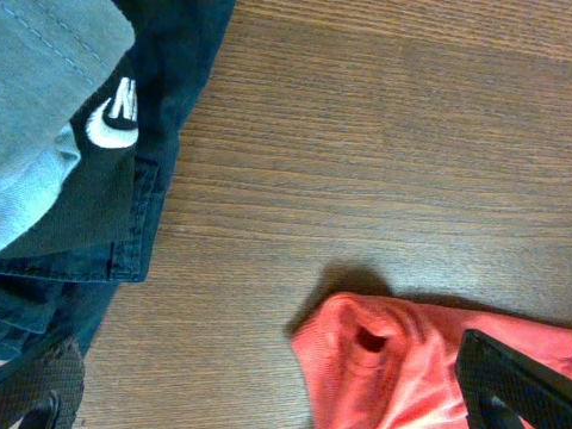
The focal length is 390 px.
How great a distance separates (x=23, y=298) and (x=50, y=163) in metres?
0.074

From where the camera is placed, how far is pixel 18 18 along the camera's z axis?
85mm

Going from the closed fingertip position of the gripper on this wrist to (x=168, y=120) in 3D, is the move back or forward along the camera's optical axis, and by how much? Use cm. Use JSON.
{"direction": "forward", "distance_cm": 5.4}

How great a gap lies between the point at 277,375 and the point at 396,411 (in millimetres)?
66

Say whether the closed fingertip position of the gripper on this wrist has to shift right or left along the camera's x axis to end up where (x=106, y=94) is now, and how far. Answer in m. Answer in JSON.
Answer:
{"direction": "left", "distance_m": 0.055}

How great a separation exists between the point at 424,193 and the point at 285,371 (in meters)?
0.124

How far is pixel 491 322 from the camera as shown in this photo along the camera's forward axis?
231 mm

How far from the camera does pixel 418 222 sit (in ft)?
0.705

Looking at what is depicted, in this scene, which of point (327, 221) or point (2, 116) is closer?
point (2, 116)

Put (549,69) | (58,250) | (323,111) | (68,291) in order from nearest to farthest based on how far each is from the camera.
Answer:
(58,250), (68,291), (323,111), (549,69)

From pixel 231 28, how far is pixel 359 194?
3.99 inches

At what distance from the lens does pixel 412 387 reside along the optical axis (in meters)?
0.205

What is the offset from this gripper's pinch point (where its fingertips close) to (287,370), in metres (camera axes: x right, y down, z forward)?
(0.005, 0.053, 0.120)

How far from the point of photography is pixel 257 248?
0.646 feet

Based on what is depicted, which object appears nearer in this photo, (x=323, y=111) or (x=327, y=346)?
(x=323, y=111)

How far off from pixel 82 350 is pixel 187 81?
0.446 feet

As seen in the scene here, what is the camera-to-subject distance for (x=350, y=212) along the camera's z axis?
8.05 inches

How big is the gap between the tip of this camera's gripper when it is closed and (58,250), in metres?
0.092

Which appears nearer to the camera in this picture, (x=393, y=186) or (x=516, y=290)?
(x=393, y=186)

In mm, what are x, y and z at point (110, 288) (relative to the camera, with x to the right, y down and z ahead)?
(-82, 35, 176)

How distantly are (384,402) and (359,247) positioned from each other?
0.280 feet

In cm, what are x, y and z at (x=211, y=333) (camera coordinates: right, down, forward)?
(-3.9, 6.2, 20.1)

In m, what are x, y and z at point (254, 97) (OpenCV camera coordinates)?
(-0.015, -0.055, 0.181)

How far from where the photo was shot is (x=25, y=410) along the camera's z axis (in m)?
0.072

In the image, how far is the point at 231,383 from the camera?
20.9 centimetres

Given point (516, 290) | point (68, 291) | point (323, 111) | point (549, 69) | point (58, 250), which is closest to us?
point (58, 250)

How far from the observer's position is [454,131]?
208 millimetres
